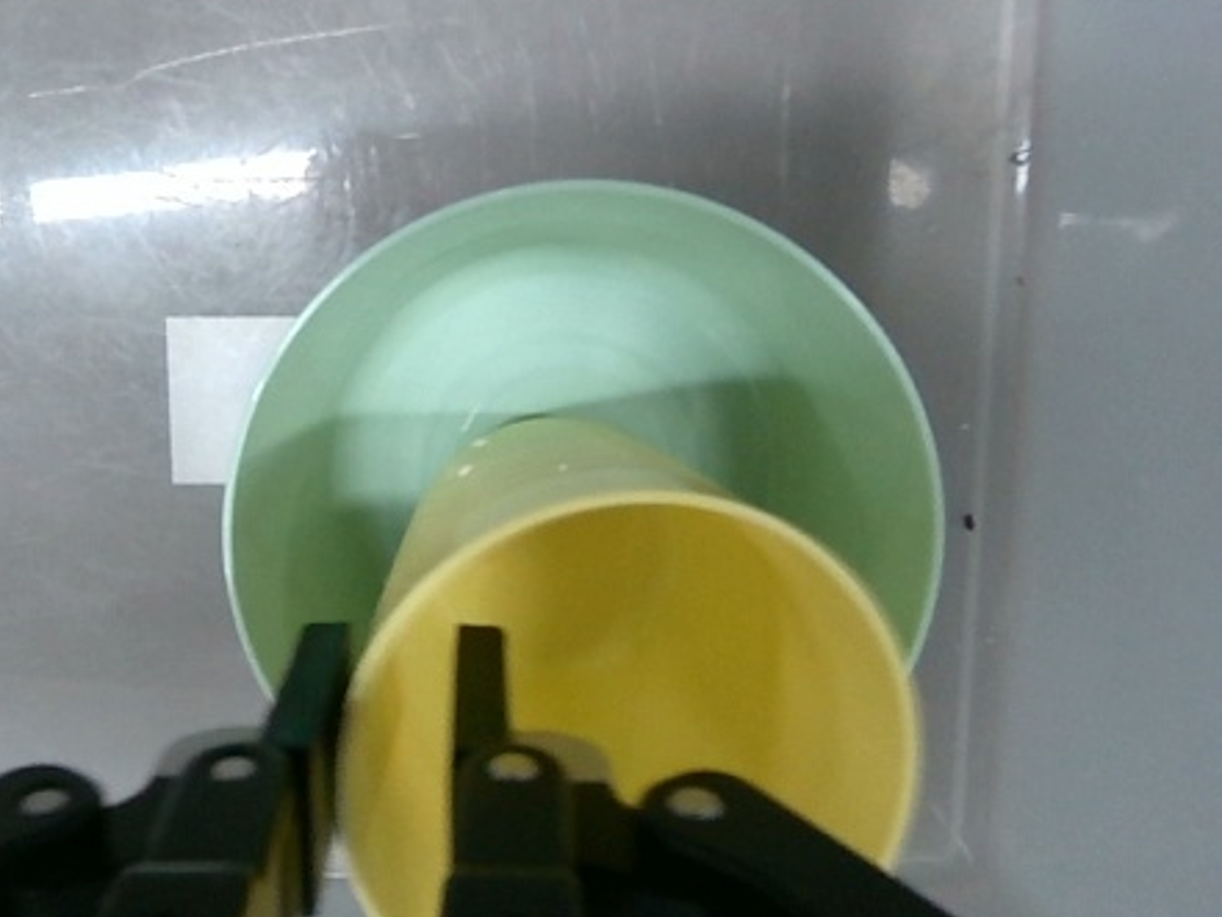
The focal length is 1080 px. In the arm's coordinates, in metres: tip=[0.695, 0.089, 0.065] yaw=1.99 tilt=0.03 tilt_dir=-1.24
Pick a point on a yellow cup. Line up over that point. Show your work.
Yellow cup: pixel (688, 633)
Where the gripper would land: (398, 730)
Offset right in the image ≈ 0.051 m
Offset up in the image ≈ 0.001 m
Image right, in the arm's axes = (cos(yaw), sin(yaw)) = (cos(1.99), sin(1.99)) = (-0.407, 0.913)
Image up, in the arm's axes = (-sin(yaw), cos(yaw)) = (-0.913, -0.407)
Move = offset right · image right + offset up · image up = 0.051 · (-0.407, 0.913) + 0.001 · (-0.913, -0.407) = (-0.022, 0.046) m
New position = tip + move = (0.695, 0.089) + (-0.022, 0.046) = (0.673, 0.135) m
Distance to move = √((-0.022)² + 0.046²) = 0.051 m
Lined up already (within 0.02 m)? 0.051 ≥ 0.02, so no
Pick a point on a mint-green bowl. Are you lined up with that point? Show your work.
Mint-green bowl: pixel (644, 311)
Where the gripper would land: (398, 730)
Offset right in the image ≈ 0.047 m
Offset up in the image ≈ 0.059 m
Image right, in the arm's axes = (cos(yaw), sin(yaw)) = (cos(1.99), sin(1.99)) = (-0.407, 0.913)
Image up, in the arm's axes = (-sin(yaw), cos(yaw)) = (-0.913, -0.407)
Move = offset right · image right + offset up · image up = 0.047 · (-0.407, 0.913) + 0.059 · (-0.913, -0.407) = (-0.073, 0.019) m
New position = tip + move = (0.695, 0.089) + (-0.073, 0.019) = (0.622, 0.108) m
Distance to move = √((-0.073)² + 0.019²) = 0.075 m
Lined up (within 0.02 m)? 0.075 ≥ 0.02, so no
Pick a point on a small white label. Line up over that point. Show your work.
Small white label: pixel (220, 355)
Where the gripper would land: (398, 730)
Offset right in the image ≈ -0.041 m
Offset up in the image ≈ 0.051 m
Image right, in the arm's axes = (cos(yaw), sin(yaw)) = (cos(1.99), sin(1.99)) = (-0.407, 0.913)
Image up, in the arm's axes = (-sin(yaw), cos(yaw)) = (-0.913, -0.407)
Move = offset right · image right + offset up · image up = -0.041 · (-0.407, 0.913) + 0.051 · (-0.913, -0.407) = (-0.030, -0.058) m
New position = tip + move = (0.695, 0.089) + (-0.030, -0.058) = (0.665, 0.031) m
Distance to move = √((-0.030)² + (-0.058)²) = 0.065 m
Lined up already (within 0.02 m)? 0.065 ≥ 0.02, so no
